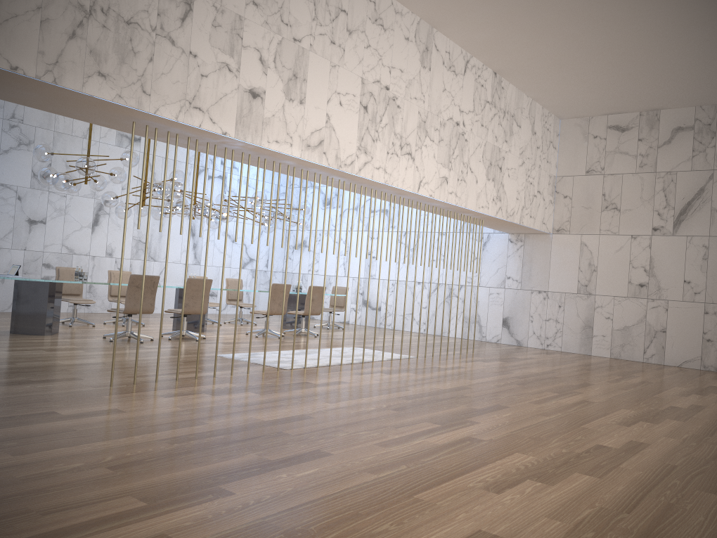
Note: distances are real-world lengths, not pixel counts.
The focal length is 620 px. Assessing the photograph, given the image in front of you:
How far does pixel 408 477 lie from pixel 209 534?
1.39m

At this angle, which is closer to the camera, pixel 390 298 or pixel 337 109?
pixel 337 109

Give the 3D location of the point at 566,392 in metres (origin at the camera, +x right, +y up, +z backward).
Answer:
(2.53, -1.49, -7.57)

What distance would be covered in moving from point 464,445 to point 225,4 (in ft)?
15.6

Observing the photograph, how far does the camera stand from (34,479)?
3.18 m

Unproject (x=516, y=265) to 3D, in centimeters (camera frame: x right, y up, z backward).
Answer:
(353, 8, -1396)

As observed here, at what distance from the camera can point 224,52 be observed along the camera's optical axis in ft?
20.4

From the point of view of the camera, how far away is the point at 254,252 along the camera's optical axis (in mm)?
17442

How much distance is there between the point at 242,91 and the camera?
6433mm

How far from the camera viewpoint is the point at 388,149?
336 inches

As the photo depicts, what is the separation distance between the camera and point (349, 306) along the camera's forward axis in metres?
16.8

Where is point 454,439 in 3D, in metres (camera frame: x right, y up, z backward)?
(0.72, -1.29, -4.71)

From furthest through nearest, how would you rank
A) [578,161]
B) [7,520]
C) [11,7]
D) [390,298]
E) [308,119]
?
1. [390,298]
2. [578,161]
3. [308,119]
4. [11,7]
5. [7,520]

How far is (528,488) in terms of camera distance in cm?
367

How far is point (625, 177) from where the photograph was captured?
12.7 meters

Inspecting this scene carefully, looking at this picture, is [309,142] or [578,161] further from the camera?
[578,161]

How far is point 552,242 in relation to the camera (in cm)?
1349

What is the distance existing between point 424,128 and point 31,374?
6075 millimetres

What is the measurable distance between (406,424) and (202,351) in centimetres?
443

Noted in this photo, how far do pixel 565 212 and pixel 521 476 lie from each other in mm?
10364

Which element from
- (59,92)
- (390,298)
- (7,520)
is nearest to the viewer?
(7,520)

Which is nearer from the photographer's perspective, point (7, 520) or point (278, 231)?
point (7, 520)

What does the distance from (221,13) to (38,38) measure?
1917 mm
